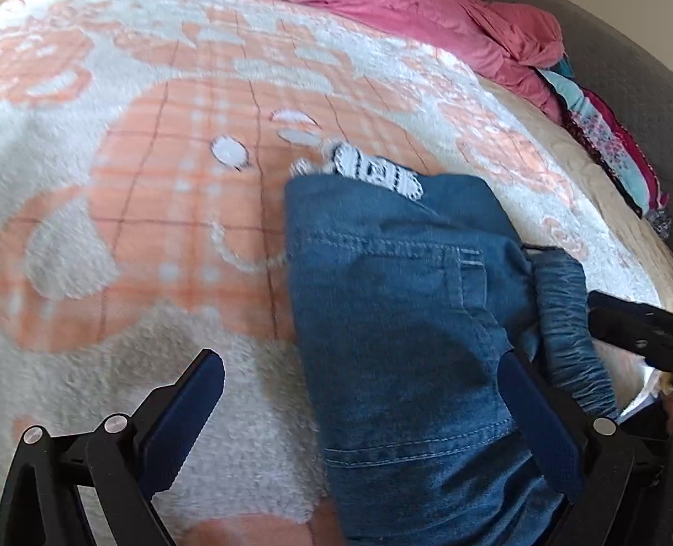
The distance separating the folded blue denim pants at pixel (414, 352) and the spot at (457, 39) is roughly 90 cm.
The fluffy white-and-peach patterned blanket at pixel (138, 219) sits 15 cm from the camera.
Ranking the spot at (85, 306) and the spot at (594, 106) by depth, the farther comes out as the spot at (594, 106).
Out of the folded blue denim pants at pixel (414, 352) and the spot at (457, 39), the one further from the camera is the spot at (457, 39).
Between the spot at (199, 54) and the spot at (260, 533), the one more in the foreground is the spot at (260, 533).
